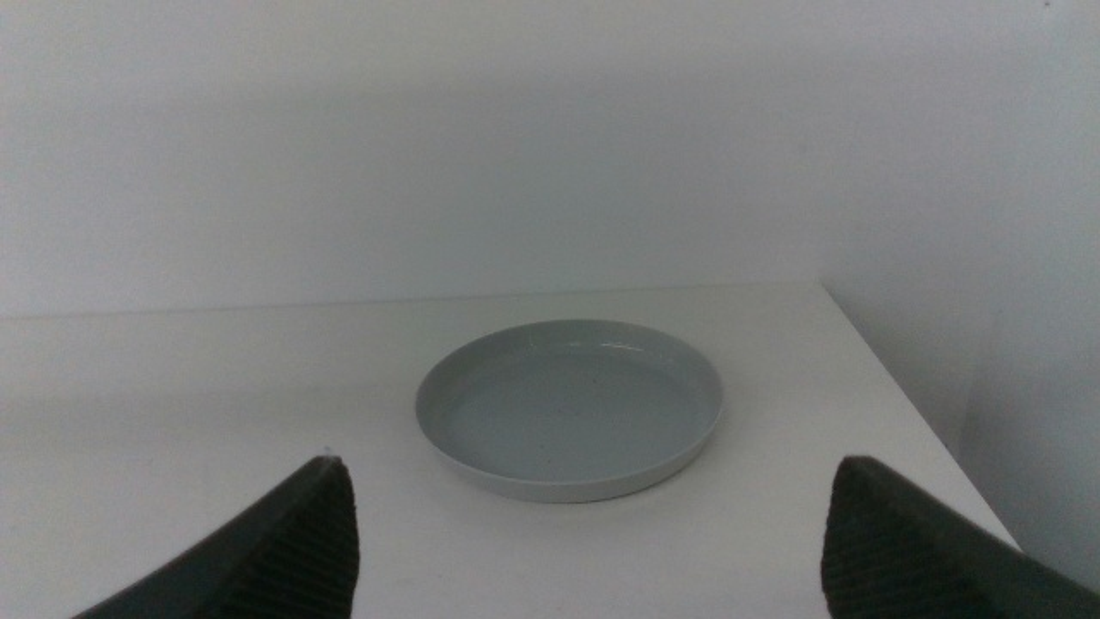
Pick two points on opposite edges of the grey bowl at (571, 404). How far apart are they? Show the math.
True size: about 18.3 cm
Edge pixels: (416, 410), (721, 410)
Size in pixels = 721 - 416 = 305 px
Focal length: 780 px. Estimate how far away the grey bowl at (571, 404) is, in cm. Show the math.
Depth = focal length * true size / size in pixels = 780 * 18.3 / 305 = 46.8 cm
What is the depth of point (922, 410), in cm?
71.3
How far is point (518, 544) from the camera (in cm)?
38.9
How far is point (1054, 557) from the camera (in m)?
0.56
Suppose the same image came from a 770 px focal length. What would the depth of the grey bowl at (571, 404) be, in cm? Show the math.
Depth = focal length * true size / size in pixels = 770 * 18.3 / 305 = 46.2 cm
